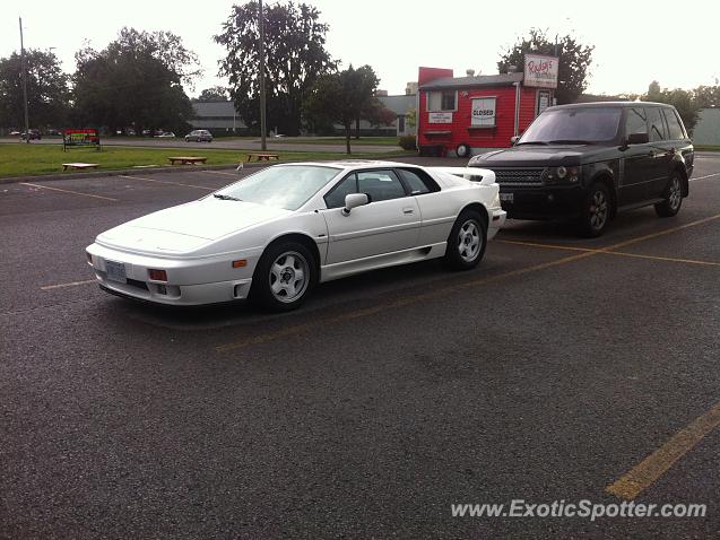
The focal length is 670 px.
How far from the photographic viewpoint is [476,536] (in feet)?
9.06

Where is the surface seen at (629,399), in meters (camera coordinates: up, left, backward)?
(-0.80, -1.65, -4.12)

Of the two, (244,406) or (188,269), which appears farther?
(188,269)

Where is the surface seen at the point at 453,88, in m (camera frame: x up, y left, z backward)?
(8.66, -4.48, -31.96)

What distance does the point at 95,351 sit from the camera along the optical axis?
16.2 feet

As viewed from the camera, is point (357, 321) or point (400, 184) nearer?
point (357, 321)

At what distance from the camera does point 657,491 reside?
3063 millimetres

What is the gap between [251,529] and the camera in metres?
2.79

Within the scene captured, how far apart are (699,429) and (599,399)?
0.58 meters

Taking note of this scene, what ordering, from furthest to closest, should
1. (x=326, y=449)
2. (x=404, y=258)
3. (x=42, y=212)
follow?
1. (x=42, y=212)
2. (x=404, y=258)
3. (x=326, y=449)

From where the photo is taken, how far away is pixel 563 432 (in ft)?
12.1

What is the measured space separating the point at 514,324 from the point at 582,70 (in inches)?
1614

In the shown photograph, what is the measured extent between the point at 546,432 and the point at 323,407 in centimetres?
129

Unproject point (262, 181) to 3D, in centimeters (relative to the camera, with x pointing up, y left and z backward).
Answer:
(93, 102, -702)

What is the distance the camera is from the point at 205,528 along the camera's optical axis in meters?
2.79

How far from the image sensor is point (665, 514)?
2.90 m

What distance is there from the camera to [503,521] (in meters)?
2.86

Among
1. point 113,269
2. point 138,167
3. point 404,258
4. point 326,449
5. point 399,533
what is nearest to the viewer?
point 399,533

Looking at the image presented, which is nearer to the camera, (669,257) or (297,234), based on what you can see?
(297,234)

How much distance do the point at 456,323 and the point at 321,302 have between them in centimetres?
142

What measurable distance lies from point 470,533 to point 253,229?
11.6ft

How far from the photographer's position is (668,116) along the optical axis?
11.6 m

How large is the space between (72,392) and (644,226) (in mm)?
9614
